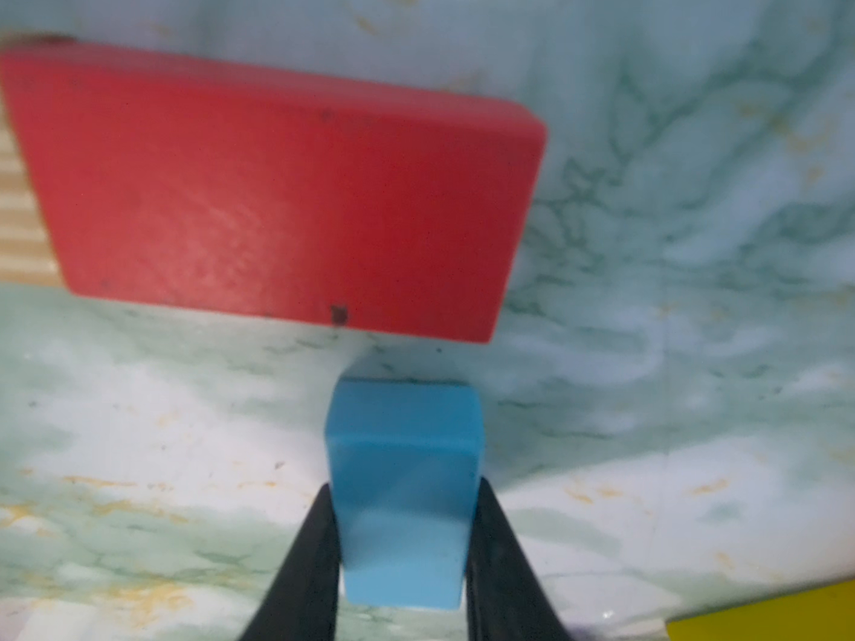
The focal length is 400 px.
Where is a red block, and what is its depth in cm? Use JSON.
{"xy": [248, 190], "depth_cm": 5.0}
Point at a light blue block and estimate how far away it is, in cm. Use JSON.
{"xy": [405, 431], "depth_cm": 7.3}
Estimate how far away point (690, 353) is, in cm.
7.8
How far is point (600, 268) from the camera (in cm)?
7.0
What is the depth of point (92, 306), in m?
0.076
